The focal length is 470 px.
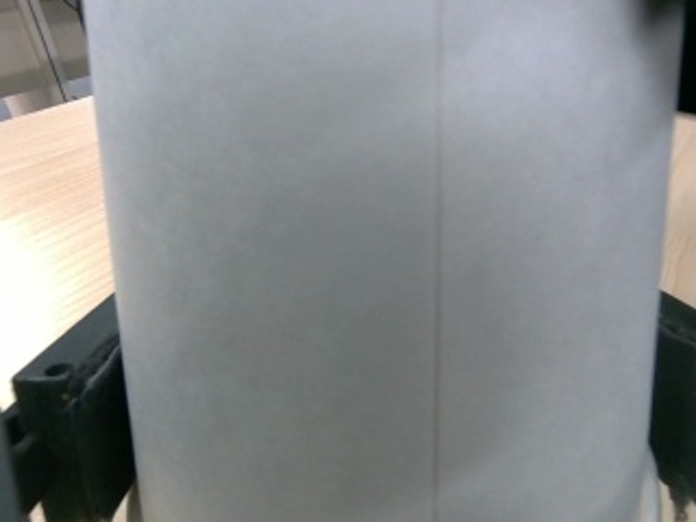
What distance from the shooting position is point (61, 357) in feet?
0.217

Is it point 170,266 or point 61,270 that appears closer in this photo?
point 170,266

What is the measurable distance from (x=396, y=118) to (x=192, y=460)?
0.049 metres

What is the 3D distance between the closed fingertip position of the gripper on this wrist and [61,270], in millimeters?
209

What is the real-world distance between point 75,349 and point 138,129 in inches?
1.39

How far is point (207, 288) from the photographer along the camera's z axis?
0.054 meters

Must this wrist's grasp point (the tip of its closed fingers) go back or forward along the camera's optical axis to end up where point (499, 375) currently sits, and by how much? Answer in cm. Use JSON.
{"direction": "back", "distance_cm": 5.9}

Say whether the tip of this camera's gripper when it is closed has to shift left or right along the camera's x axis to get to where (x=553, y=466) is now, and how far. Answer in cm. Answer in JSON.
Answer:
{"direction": "right", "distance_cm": 1.8}

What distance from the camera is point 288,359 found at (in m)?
0.054

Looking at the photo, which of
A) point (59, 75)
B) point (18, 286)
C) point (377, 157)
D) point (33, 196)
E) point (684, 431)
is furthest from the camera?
point (59, 75)

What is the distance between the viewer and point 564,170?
5.1 centimetres

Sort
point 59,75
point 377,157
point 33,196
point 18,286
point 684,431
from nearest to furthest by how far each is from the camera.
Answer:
point 377,157 < point 684,431 < point 18,286 < point 33,196 < point 59,75

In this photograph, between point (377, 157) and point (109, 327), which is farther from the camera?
point (109, 327)

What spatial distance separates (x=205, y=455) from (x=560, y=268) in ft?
0.161

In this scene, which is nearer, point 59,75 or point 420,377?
point 420,377

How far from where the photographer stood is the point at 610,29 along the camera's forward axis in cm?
4.9

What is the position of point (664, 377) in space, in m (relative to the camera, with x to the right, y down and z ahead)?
(0.048, 0.018, 0.071)

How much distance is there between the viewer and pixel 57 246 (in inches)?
10.45

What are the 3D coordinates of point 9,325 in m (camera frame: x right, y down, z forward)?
(-0.158, 0.030, 0.217)

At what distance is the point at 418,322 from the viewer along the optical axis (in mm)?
52

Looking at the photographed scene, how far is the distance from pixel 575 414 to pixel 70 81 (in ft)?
5.753

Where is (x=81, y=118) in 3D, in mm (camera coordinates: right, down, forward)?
(-240, -129, 420)

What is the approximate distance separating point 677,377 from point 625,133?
39 mm

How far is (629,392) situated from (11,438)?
8.4cm

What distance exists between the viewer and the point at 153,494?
0.068 meters

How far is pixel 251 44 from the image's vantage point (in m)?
0.046

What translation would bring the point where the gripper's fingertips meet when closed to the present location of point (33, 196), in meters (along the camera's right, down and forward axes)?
(-0.217, -0.050, 0.195)
